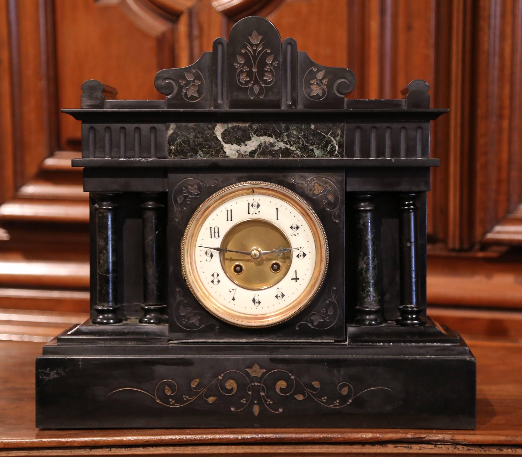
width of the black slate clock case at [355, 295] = 15 inches
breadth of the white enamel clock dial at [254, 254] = 5 inches
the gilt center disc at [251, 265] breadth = 3 inches
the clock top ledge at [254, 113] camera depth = 29 inches
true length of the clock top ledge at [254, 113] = 15 inches
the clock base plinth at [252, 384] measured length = 16 inches
